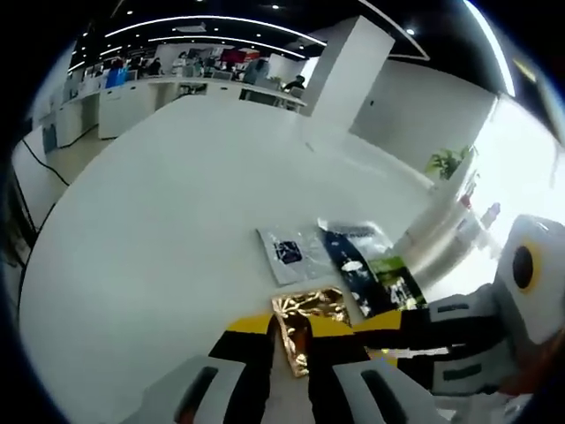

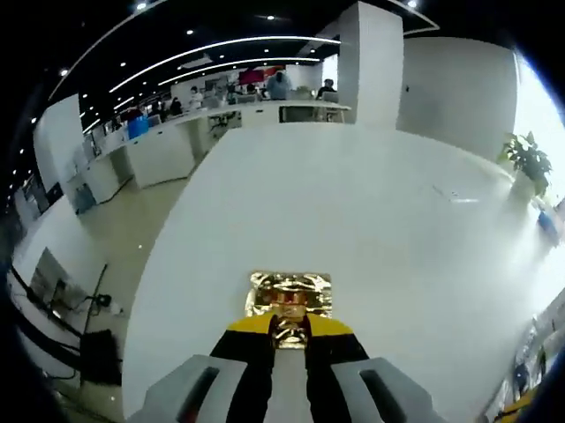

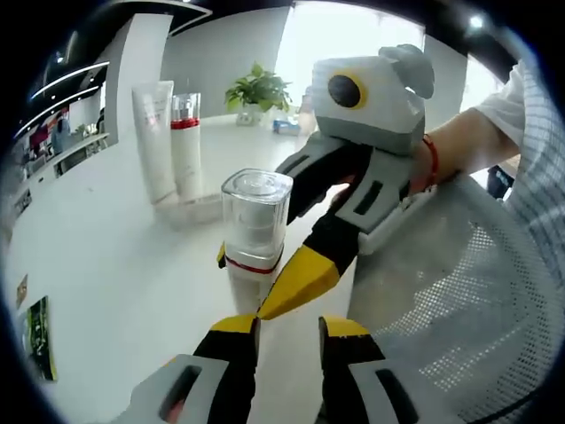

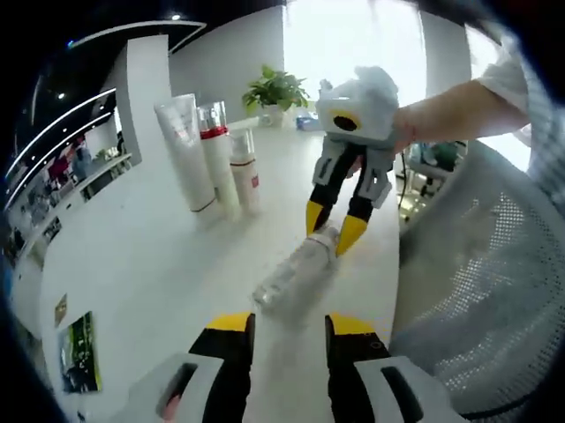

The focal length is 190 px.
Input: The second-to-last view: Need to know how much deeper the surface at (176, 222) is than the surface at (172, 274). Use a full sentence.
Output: Seen from the camera, the surface at (176, 222) lies further off than the surface at (172, 274) by about 6.4 centimeters.
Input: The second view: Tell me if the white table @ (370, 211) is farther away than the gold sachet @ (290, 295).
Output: Yes
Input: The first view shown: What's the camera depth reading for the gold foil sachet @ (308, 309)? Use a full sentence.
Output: The gold foil sachet @ (308, 309) lies at roughly 13.7 centimeters from the camera.
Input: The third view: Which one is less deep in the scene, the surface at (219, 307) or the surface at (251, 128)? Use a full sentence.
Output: In the depth comparison of the surface at (219, 307) and the surface at (251, 128), the closer one is the surface at (219, 307).
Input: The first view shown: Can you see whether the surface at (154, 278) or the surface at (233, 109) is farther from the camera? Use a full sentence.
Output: Of the two, the surface at (154, 278) and the surface at (233, 109), the farther is the surface at (233, 109).
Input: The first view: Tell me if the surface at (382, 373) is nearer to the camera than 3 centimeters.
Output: No
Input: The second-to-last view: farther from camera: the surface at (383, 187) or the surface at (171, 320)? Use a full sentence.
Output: As for the surface at (383, 187) and the surface at (171, 320), the farther away is the surface at (171, 320).
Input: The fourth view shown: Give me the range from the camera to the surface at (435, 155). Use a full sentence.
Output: The camera is separated from the surface at (435, 155) by 109.9 centimeters.
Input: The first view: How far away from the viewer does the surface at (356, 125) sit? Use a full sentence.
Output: Seen from the camera, the surface at (356, 125) lies at a depth of 284.7 centimeters.
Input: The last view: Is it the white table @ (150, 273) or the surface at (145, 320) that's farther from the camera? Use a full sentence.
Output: Looking at the white table @ (150, 273) and the surface at (145, 320), the one further back is the white table @ (150, 273).
